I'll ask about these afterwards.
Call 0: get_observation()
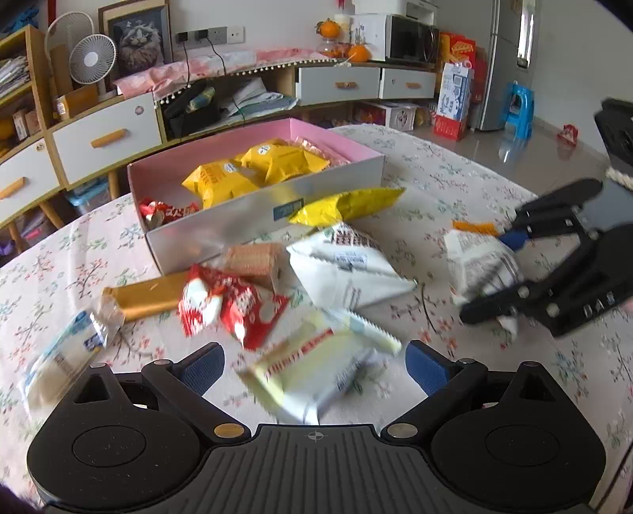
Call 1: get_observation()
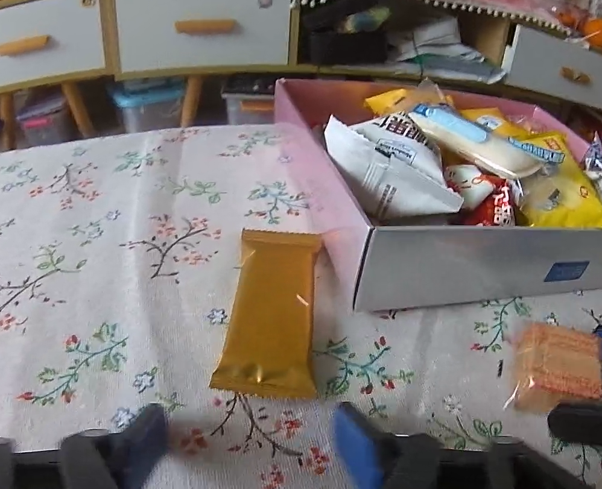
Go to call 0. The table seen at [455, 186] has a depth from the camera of 13.8 in.
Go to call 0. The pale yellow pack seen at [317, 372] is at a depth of 5.9 in.
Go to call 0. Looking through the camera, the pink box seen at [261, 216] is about 9.8 in away.
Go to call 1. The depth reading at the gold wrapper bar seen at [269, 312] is 7.3 in.
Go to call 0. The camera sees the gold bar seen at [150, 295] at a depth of 7.9 in.
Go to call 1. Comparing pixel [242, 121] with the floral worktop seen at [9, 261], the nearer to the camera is the floral worktop seen at [9, 261].
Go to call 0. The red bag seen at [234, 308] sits 7.1 in from the camera.
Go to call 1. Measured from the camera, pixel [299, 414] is 6.3 in away.
